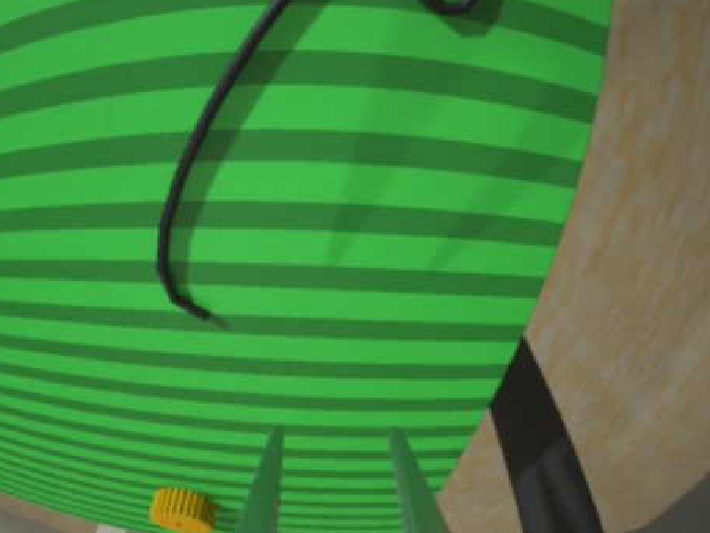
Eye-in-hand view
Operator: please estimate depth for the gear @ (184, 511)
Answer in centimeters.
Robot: 21.3
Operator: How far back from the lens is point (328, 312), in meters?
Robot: 0.146
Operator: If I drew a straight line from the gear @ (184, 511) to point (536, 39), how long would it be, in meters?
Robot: 0.303
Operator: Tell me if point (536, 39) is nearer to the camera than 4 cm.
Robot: No.
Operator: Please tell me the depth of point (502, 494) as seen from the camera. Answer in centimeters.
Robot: 227.9
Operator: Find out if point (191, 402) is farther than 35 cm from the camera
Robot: No.
